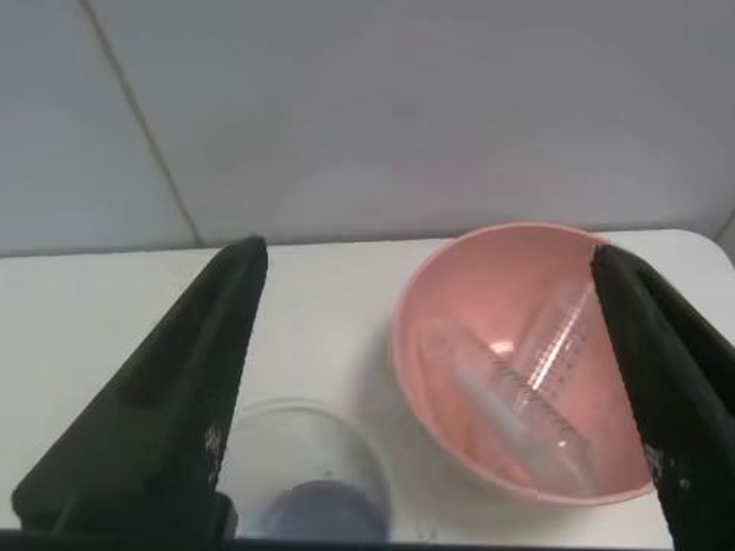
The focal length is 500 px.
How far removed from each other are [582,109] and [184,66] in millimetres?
226

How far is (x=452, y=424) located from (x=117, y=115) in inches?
10.26

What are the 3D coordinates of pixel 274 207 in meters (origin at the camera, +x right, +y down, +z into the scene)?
(-0.064, -0.047, 0.351)

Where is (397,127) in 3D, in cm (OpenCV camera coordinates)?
(1.8, -8.9, 29.9)

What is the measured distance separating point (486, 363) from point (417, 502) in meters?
0.083

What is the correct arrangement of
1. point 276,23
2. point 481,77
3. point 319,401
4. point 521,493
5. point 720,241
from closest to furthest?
point 521,493
point 276,23
point 481,77
point 319,401
point 720,241

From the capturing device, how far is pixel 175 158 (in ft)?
1.041

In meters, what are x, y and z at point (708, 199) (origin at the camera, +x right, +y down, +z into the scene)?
(0.244, -0.054, 0.345)

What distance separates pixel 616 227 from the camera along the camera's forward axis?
368 millimetres

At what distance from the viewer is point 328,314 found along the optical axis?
13.25 inches

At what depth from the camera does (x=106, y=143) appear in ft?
1.010

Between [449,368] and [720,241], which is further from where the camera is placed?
[720,241]

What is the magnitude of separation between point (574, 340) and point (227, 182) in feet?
0.784

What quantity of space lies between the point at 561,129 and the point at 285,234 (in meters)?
0.203

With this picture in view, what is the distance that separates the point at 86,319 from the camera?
34.5cm

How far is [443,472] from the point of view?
0.878ft

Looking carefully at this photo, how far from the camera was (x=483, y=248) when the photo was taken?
282 mm

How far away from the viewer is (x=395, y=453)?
275 mm

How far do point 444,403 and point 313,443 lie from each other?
78 mm

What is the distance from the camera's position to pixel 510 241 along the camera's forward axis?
0.928 feet

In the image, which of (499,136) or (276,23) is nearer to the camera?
(276,23)

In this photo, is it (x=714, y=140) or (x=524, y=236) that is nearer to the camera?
(x=524, y=236)

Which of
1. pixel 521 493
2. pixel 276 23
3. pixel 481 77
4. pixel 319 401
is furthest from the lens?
pixel 319 401
